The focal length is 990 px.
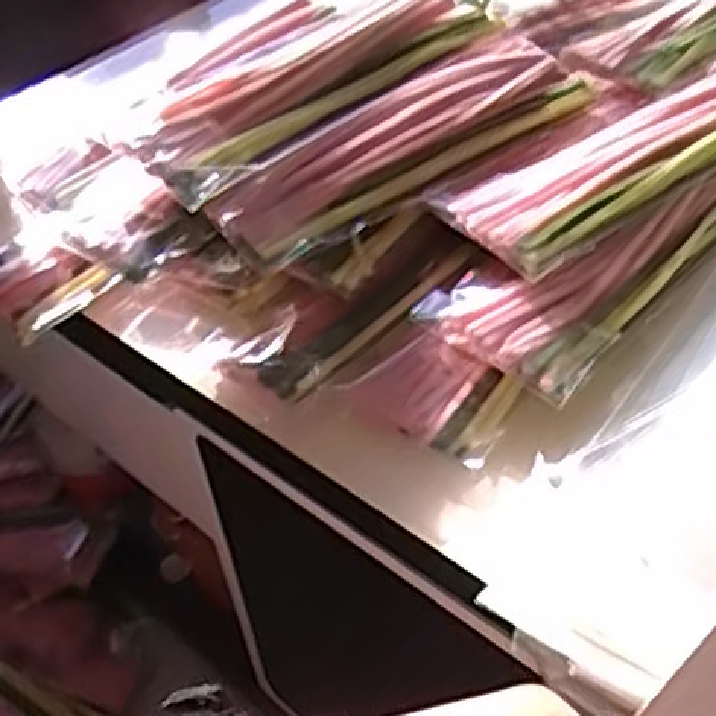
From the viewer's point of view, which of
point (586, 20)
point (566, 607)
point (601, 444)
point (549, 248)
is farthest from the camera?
point (586, 20)

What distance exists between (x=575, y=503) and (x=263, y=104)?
32.1 centimetres

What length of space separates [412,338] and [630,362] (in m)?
0.125

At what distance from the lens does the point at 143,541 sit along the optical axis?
105.0 centimetres

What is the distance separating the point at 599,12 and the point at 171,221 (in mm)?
467

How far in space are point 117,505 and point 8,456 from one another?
0.143m

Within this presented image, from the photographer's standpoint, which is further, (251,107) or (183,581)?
(183,581)

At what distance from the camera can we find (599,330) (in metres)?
0.566

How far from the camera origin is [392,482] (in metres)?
0.532

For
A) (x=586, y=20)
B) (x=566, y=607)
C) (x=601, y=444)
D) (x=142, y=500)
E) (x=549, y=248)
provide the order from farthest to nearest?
1. (x=142, y=500)
2. (x=586, y=20)
3. (x=549, y=248)
4. (x=601, y=444)
5. (x=566, y=607)

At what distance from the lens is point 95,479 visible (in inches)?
41.97

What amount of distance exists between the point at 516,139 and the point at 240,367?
0.831 ft

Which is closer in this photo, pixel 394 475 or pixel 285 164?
pixel 394 475

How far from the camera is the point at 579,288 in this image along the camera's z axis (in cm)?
58.0

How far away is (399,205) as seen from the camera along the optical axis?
2.066 feet

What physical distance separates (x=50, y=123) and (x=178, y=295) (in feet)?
1.704

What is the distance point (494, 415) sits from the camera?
1.808ft

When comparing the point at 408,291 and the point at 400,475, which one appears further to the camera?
the point at 408,291

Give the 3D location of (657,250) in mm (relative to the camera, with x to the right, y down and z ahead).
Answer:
(185, -67, 611)

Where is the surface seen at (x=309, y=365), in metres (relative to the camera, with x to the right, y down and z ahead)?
(-0.029, 0.004, 0.580)

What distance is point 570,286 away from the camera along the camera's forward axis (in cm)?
57.8

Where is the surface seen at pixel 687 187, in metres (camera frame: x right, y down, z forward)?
(0.216, -0.112, 0.648)

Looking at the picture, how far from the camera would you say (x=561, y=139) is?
691 mm
